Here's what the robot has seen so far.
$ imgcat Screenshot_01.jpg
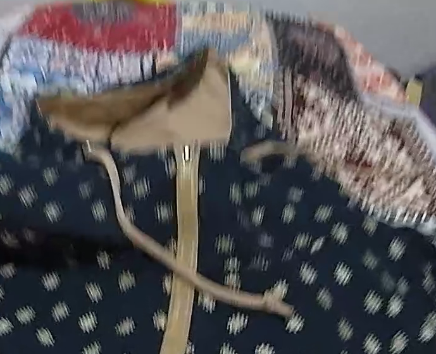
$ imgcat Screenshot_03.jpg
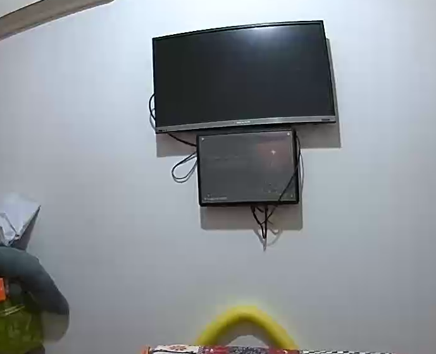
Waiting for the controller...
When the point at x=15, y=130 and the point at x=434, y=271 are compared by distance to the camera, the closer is the point at x=434, y=271.
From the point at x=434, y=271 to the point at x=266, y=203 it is 773mm.
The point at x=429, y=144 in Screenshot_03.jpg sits 1453mm from the camera.
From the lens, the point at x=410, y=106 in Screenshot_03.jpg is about 1477mm away.
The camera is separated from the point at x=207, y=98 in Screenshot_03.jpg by 1567mm.
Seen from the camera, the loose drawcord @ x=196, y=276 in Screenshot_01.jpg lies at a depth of 233mm.
